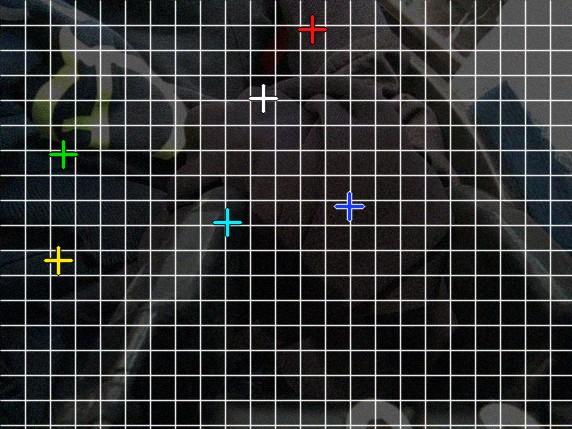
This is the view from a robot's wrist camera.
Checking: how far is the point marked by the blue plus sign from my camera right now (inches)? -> About 3.2 inches.
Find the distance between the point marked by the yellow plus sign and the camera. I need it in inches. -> I'd estimate 5.2 inches.
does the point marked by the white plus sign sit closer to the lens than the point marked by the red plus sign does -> yes
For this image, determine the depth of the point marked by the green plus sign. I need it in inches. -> I'd say 5.4 inches.
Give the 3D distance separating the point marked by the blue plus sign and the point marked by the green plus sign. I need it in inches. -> About 4.6 inches.
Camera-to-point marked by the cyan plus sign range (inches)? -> 3.0 inches from the camera.
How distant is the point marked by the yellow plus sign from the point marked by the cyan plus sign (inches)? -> roughly 3.6 inches
